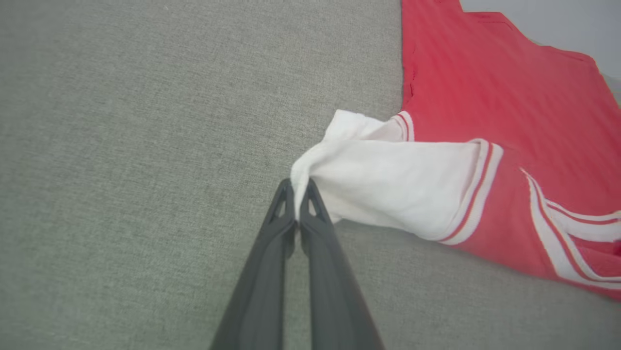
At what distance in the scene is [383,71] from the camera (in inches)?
8.53

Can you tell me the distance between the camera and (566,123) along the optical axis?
243mm

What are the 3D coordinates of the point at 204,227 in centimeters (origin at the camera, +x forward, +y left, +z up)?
(14.1, 6.2, -3.5)

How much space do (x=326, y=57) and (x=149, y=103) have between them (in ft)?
0.48

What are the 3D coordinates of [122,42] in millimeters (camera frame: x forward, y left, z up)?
(181, 147, 99)

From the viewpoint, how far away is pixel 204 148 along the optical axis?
158mm

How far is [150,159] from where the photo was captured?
5.84 inches

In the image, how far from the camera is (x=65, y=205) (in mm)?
130

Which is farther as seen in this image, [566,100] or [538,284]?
[566,100]

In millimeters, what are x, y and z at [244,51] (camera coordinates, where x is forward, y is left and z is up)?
(198, 53, 98)

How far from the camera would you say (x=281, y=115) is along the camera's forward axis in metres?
0.18

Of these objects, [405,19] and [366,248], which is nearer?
[366,248]

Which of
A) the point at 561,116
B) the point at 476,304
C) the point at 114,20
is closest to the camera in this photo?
the point at 476,304

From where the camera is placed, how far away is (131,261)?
12.9 cm

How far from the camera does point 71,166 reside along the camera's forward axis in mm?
137

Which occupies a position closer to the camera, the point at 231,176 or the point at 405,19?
the point at 231,176

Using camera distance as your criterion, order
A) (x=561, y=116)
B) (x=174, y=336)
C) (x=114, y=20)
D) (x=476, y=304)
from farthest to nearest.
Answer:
(x=561, y=116)
(x=114, y=20)
(x=476, y=304)
(x=174, y=336)

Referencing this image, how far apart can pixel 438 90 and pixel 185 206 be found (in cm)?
23.9

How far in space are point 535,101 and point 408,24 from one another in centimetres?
16.6

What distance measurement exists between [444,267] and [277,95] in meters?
0.17

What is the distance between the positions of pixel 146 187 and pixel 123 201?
1.4cm

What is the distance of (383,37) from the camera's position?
9.57 inches

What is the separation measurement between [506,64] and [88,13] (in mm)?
431
